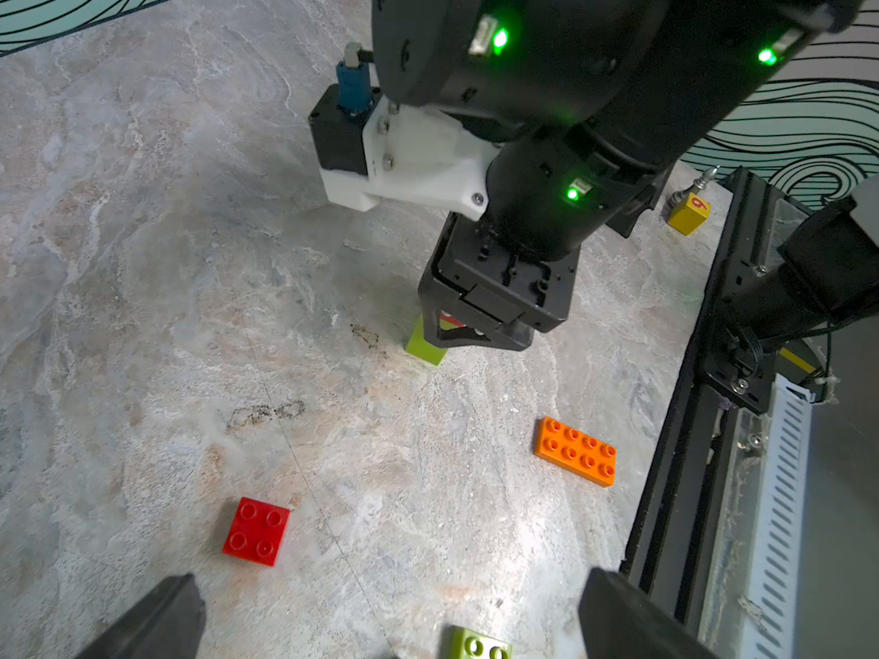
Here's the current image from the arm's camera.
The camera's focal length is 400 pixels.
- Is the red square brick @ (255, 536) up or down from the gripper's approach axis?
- down
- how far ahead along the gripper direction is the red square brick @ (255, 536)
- about 111 mm
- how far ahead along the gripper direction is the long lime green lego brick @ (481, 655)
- about 81 mm
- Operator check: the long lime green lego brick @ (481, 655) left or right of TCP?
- right
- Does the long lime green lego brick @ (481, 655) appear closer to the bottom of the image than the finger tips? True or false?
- true
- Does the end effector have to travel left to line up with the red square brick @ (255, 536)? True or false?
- true
